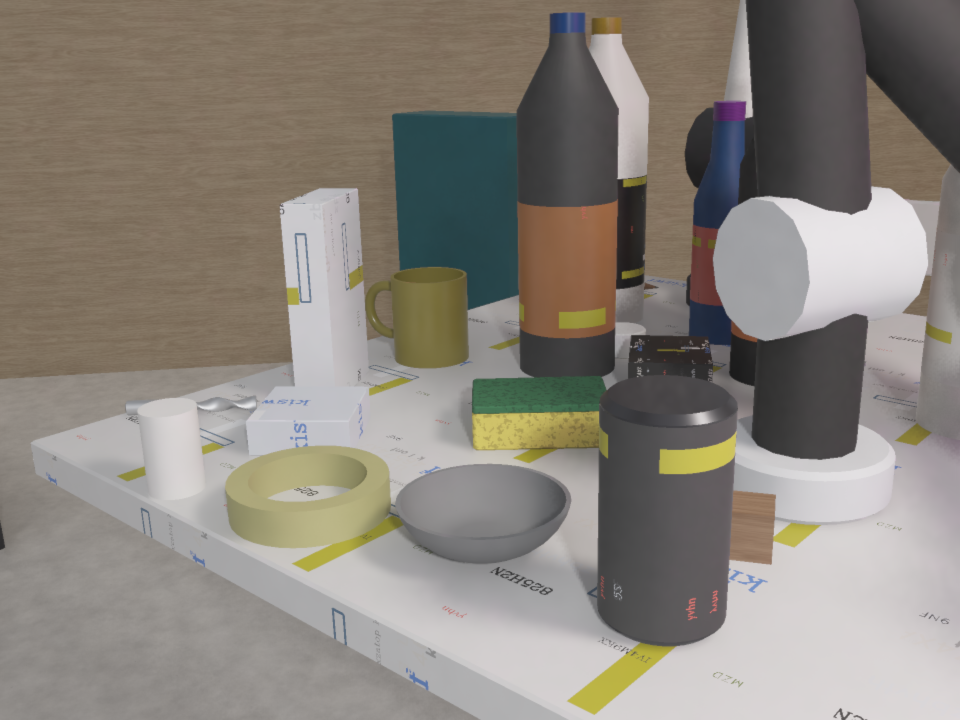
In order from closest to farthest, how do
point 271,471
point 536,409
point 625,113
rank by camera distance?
point 271,471 < point 536,409 < point 625,113

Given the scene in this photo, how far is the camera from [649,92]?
3.93 m

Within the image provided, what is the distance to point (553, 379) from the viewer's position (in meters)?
0.78

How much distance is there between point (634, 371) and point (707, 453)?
0.37m

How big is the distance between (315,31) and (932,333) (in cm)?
335.2

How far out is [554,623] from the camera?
514mm

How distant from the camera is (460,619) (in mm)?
520

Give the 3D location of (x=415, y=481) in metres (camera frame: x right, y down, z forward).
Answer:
(-0.040, 0.075, 0.616)

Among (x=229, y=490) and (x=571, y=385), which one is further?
(x=571, y=385)

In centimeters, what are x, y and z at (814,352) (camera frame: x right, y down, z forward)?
(20.2, -0.5, 60.0)

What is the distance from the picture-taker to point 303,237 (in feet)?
2.63

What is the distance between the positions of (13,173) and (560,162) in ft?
11.39

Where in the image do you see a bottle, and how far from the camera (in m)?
(567, 210), 0.840 m

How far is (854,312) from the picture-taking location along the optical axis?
59.3 cm

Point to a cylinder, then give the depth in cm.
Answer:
(172, 448), 65.9 cm

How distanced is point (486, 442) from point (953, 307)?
0.35 m

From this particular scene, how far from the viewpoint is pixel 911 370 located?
2.923 ft

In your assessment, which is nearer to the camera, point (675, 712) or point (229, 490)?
point (675, 712)

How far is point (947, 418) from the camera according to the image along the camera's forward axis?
2.416 feet
